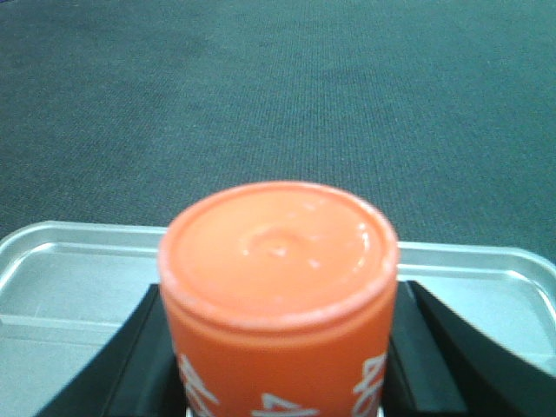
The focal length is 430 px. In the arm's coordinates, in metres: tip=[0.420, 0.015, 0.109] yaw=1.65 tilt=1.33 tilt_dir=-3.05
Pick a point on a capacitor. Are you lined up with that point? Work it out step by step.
Capacitor: at (278, 261)
Spot straight below the gripper: (278, 300)
Offset right in the picture ≈ 0.000 m
Offset up in the picture ≈ -0.027 m, after correcting for the viewing angle (in raw pixels, the point is above the landing spot)
Picture right, in the arm's axes = (cos(yaw), sin(yaw)) = (cos(1.65), sin(1.65)) = (-0.079, 0.997)
Picture up, in the arm's axes = (-sin(yaw), cos(yaw)) = (-0.997, -0.079)
Move = offset right × picture right + offset up × picture up = 0.000 × (-0.079, 0.997) + (-0.027) × (-0.997, -0.079) = (0.027, 0.002) m
New position = tip + move = (0.420, 0.015) + (0.027, 0.002) = (0.447, 0.017) m
Length of the move = √(0.027² + 0.002²) = 0.027 m
Lined up (within 0.02 m)? 0.027 ≥ 0.02, so no
